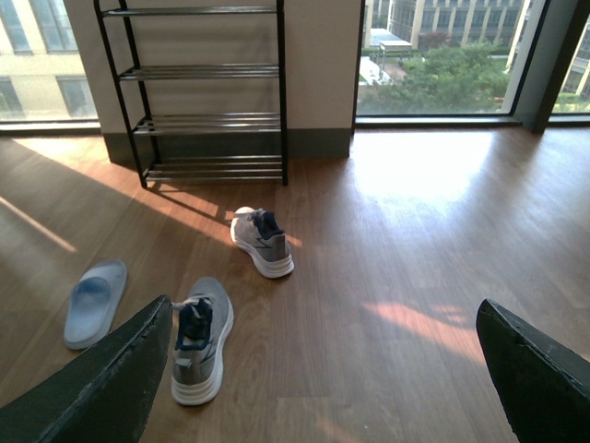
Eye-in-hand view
### Need the closer of point (286, 226) and point (507, 372) to the camera. Reply in plain English.
It looks like point (507, 372) is nearer.

### Point (520, 203) is it farther from camera than point (532, 88)?
no

### is point (370, 188) behind point (249, 263) depth-wise
yes

### From this vantage point, how far off is point (108, 158)? Reply in plain English.
Roughly 145.1 centimeters.

